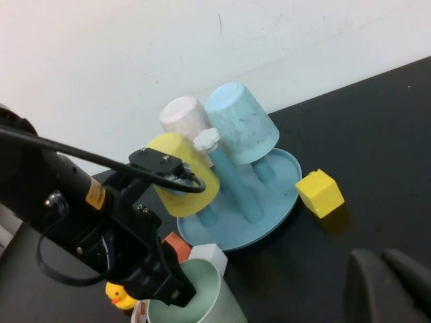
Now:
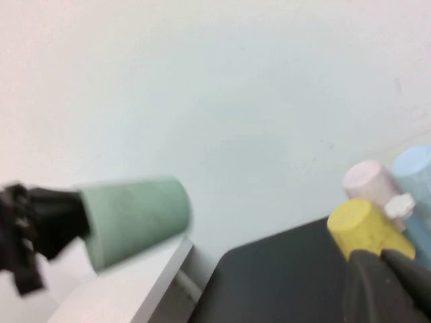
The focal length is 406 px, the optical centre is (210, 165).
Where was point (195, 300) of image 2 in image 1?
[4, 246]
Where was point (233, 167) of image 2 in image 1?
[49, 97]
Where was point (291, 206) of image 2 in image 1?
[115, 143]
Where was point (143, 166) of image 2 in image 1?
out of view
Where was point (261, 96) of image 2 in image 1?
[80, 15]
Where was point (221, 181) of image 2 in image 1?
[35, 112]
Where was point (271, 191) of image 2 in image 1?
[93, 127]
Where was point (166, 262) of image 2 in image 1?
out of view
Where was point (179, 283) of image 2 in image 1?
out of view
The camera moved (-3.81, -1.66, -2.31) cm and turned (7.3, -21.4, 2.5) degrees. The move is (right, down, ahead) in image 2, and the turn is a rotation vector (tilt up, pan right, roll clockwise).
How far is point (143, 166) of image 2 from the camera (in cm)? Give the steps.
Same point in image 1: out of view, so can't triangulate
Depth by eye ≈ 73.6 cm
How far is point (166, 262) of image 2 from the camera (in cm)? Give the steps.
Same point in image 1: out of view, so can't triangulate
Depth by eye ≈ 73.3 cm
